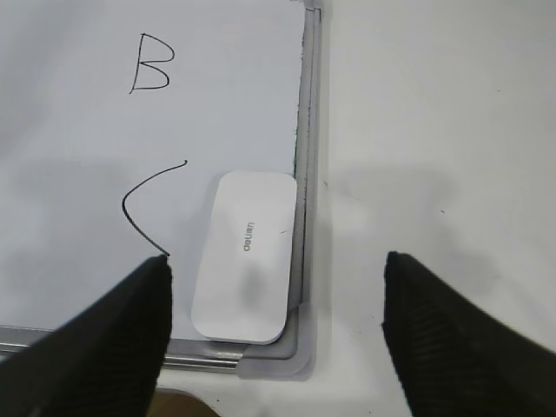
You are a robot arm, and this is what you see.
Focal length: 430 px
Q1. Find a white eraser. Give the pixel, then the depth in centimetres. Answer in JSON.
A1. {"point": [246, 255], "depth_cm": 28}

